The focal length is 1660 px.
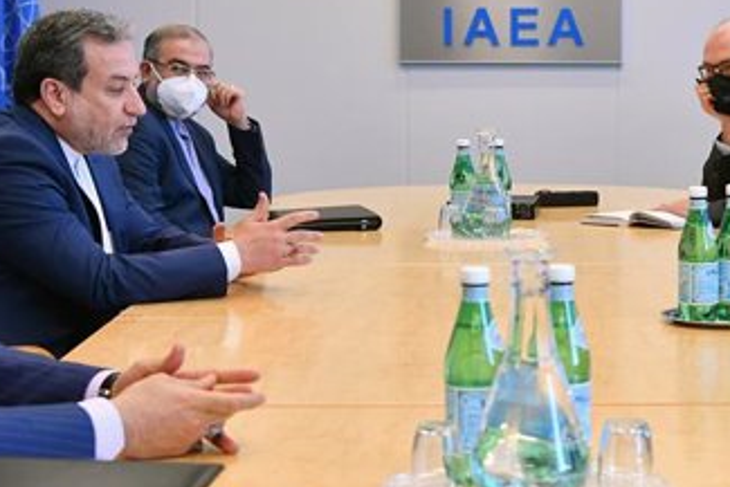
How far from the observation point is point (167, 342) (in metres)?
3.14

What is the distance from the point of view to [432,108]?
26.2ft

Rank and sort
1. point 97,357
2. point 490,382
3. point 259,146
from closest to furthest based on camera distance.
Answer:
point 490,382, point 97,357, point 259,146

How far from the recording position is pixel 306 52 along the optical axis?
806 centimetres

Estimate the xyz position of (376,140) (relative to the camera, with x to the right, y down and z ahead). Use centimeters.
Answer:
(6, -50, 806)

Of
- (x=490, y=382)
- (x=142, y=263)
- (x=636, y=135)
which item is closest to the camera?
(x=490, y=382)

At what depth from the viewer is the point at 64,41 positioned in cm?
385

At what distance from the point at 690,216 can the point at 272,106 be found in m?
5.19

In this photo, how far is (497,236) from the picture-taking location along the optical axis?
15.6ft

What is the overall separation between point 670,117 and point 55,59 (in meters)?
4.58

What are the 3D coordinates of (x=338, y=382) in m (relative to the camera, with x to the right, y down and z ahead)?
(-0.04, 0.23, 2.71)

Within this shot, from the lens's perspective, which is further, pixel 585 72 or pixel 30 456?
pixel 585 72

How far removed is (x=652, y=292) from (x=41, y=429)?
1.76m

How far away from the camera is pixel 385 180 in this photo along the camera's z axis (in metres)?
8.06

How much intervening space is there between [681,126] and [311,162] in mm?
1794

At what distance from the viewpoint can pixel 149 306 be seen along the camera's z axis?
11.9ft

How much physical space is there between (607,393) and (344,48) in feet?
18.4

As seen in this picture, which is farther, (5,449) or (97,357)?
(97,357)

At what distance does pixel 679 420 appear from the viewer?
2.35 metres

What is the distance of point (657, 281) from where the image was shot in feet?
12.4

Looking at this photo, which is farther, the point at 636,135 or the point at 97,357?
the point at 636,135

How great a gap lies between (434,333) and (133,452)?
1.04 meters

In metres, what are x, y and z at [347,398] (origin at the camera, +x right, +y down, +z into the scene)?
(-0.03, 0.24, 2.58)
